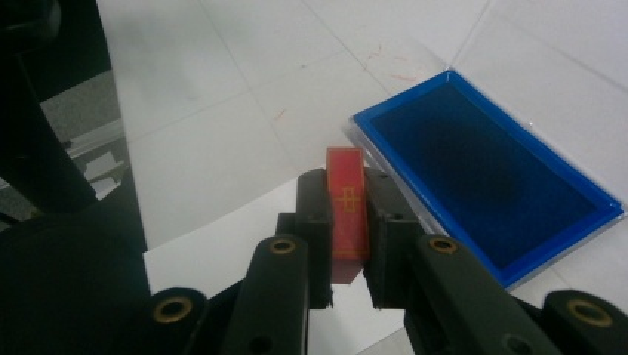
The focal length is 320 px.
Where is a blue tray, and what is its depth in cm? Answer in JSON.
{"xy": [511, 201], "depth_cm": 17.5}
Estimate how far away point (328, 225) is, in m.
0.08
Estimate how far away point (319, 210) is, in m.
0.08
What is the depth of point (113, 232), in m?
0.25
